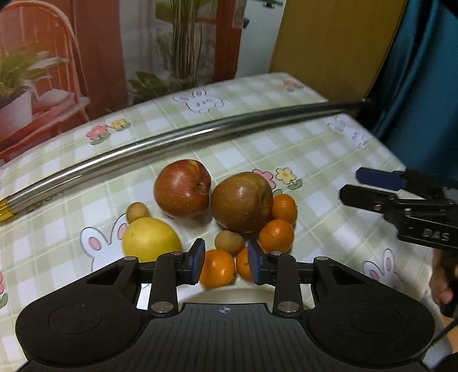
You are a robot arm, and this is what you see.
Would pulling the lemon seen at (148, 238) to the right bring it closer to the centre of the photo?
[A] no
[B] yes
Answer: B
Which direction, left or right, would a camera pan that heads toward the lemon?
[A] left
[B] right
Answer: A
